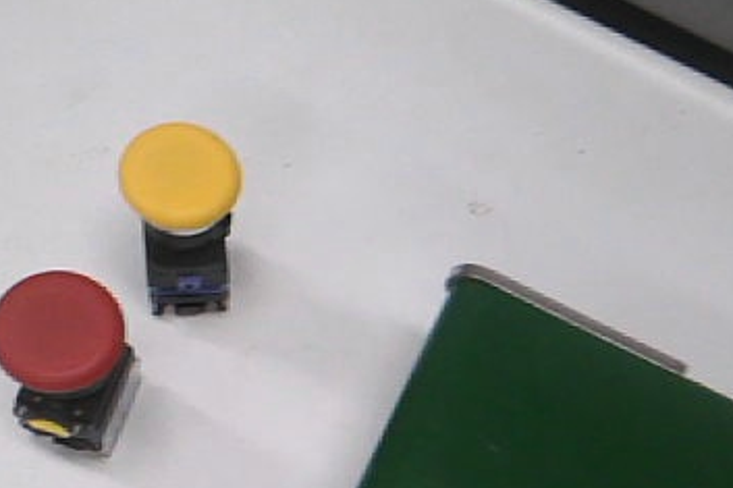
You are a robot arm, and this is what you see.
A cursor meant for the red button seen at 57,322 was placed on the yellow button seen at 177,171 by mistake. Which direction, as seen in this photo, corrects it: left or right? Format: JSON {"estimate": "left"}
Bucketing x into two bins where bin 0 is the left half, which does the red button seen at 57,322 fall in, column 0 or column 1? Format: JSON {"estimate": "column 0"}
